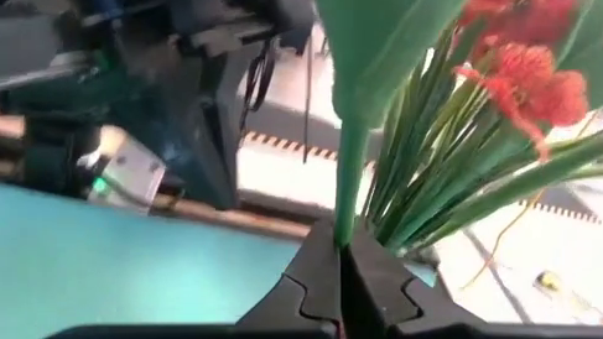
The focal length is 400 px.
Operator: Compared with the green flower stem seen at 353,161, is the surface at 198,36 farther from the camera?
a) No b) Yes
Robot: b
